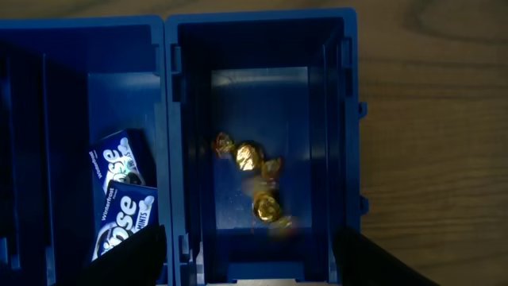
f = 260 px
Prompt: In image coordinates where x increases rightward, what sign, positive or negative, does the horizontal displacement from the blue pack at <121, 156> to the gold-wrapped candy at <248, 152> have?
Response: positive

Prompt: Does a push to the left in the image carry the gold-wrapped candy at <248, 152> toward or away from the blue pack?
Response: toward

